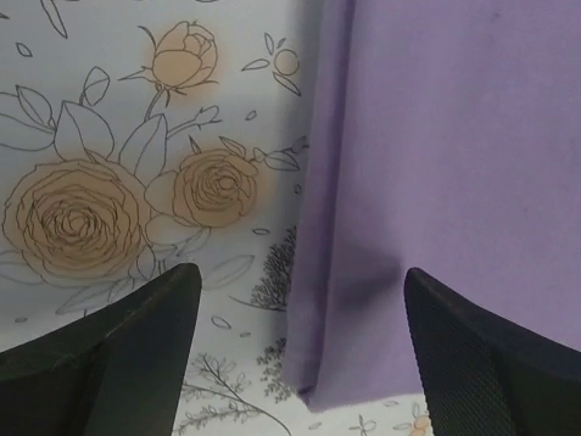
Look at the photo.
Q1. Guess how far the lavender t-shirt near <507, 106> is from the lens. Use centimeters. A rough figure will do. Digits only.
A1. 15

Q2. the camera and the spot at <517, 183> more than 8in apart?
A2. nope

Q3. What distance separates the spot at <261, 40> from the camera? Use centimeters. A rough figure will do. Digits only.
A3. 14

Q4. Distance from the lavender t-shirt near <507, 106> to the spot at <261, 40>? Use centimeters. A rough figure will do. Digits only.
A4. 8

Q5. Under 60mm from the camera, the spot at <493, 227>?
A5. nope

